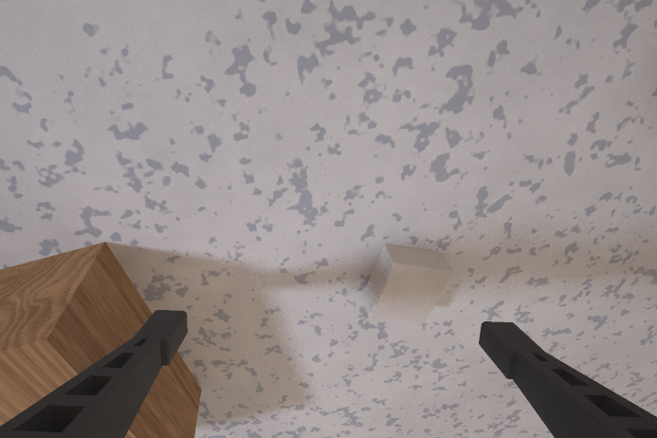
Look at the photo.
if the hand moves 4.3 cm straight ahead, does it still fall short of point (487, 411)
Yes.

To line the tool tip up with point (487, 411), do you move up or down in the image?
From the wrist cam's viewpoint, getting the tool on point (487, 411) means going down.

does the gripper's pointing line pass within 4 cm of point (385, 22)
No.

